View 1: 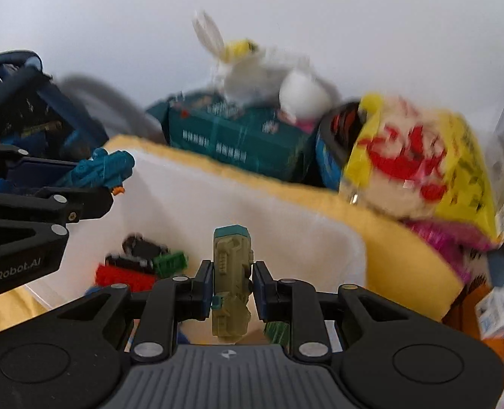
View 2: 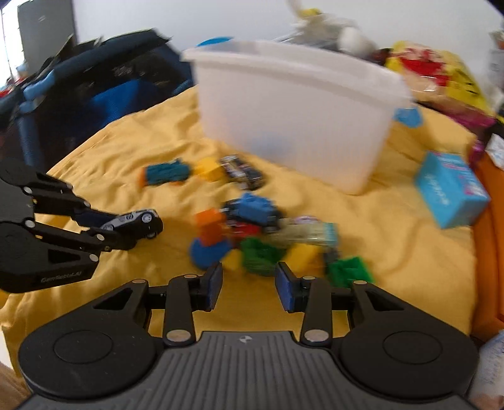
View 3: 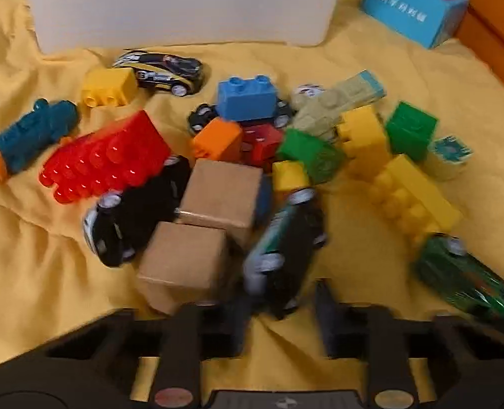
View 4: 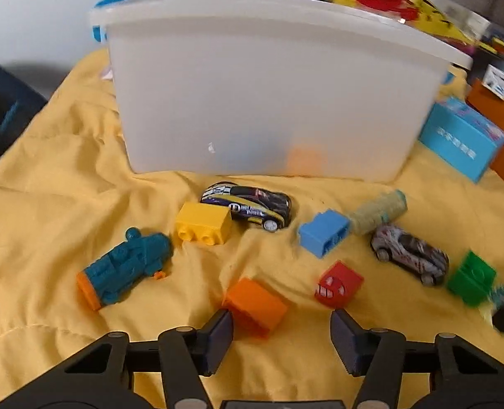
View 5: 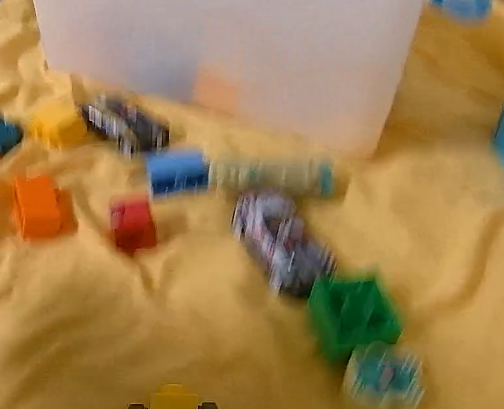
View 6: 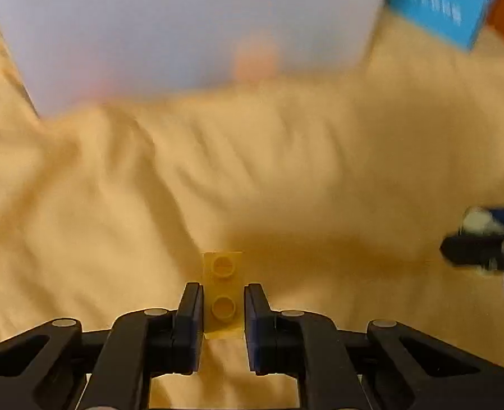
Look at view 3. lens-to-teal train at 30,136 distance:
18 cm.
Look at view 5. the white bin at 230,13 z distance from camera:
26 cm.
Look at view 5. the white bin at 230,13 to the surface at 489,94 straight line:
25 cm.
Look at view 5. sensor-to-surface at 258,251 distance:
23 cm.
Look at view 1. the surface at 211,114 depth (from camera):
47 cm.
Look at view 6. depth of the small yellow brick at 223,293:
14 cm.
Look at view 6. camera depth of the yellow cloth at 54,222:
21 cm.
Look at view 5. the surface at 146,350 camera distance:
19 cm.
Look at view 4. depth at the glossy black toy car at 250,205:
21 cm.
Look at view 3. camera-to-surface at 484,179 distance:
22 cm.
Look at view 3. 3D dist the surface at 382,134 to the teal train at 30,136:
20 cm.
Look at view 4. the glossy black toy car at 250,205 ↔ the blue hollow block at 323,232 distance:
5 cm.
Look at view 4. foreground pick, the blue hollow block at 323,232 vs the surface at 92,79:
The blue hollow block at 323,232.
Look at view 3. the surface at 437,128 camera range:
25 cm.
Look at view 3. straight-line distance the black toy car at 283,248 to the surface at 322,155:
7 cm.
